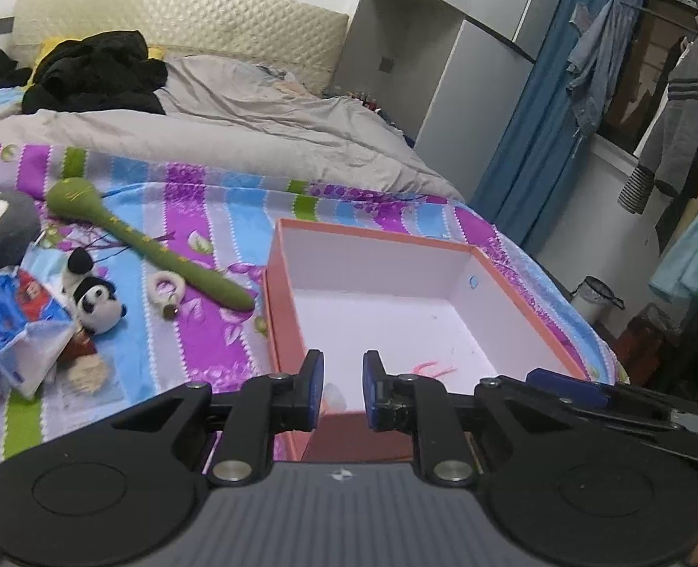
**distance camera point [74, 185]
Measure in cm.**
50.2

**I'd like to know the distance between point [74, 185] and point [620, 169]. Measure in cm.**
245.7

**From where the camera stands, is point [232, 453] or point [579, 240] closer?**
point [232, 453]

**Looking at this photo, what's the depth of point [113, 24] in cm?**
119.1

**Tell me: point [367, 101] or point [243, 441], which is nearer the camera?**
point [243, 441]

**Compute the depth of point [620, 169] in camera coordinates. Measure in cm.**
170.7

